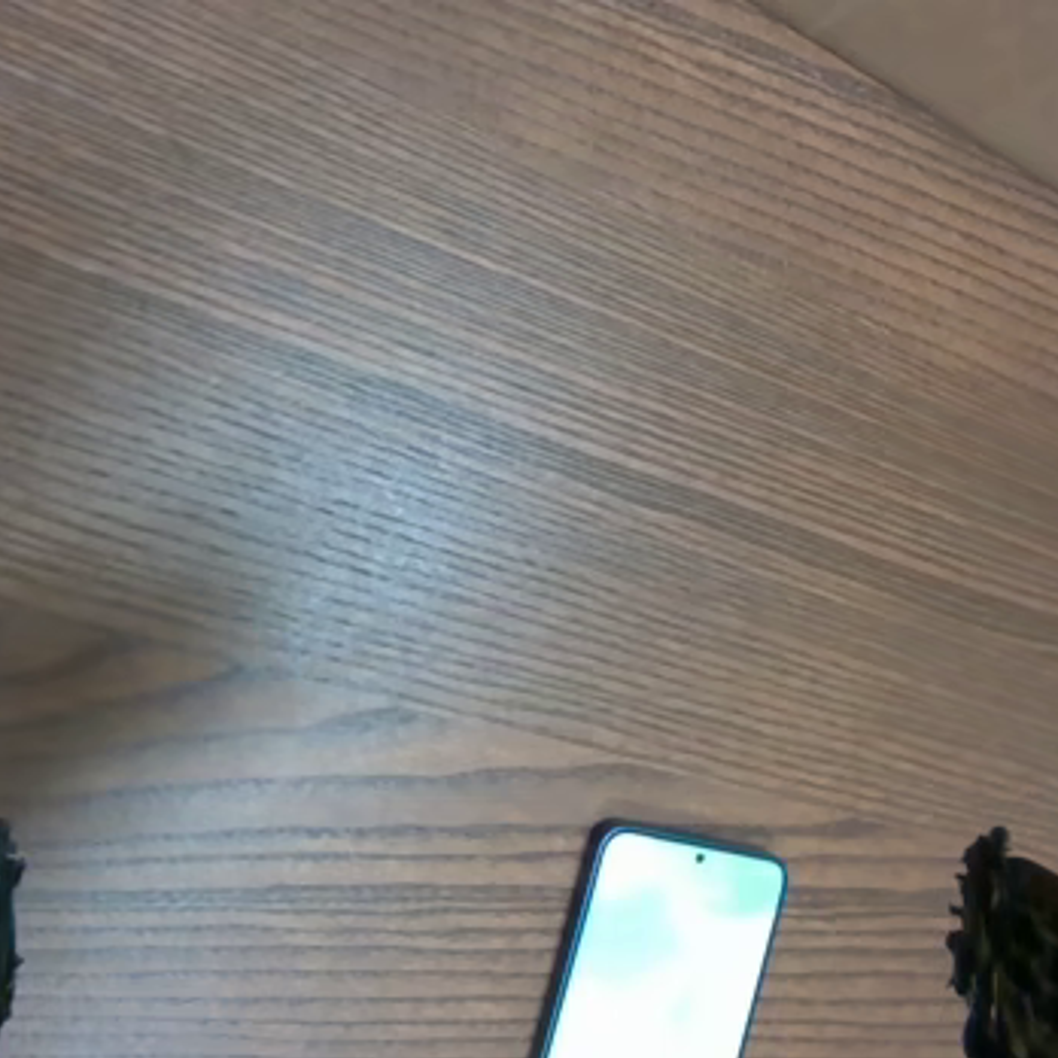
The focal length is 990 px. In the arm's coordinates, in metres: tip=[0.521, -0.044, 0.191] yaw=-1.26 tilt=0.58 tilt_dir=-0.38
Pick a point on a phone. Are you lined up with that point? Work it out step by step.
Phone: at (682, 895)
Where the gripper would land: (221, 653)
Offset right in the image ≈ 0.146 m
Offset up in the image ≈ -0.084 m
Image right, in the arm's axes = (cos(yaw), sin(yaw)) = (cos(-1.26), sin(-1.26)) = (0.306, -0.952)
Image up, in the arm's axes = (-sin(yaw), cos(yaw)) = (0.952, 0.306)
Move = offset right × image right + offset up × image up = 0.146 × (0.306, -0.952) + (-0.084) × (0.952, 0.306) = (-0.035, -0.165) m
New position = tip + move = (0.521, -0.044) + (-0.035, -0.165) = (0.486, -0.209) m
Length of the move = √((-0.035)² + (-0.165)²) = 0.169 m
Lined up (within 0.02 m)? 0.169 ≥ 0.02, so no
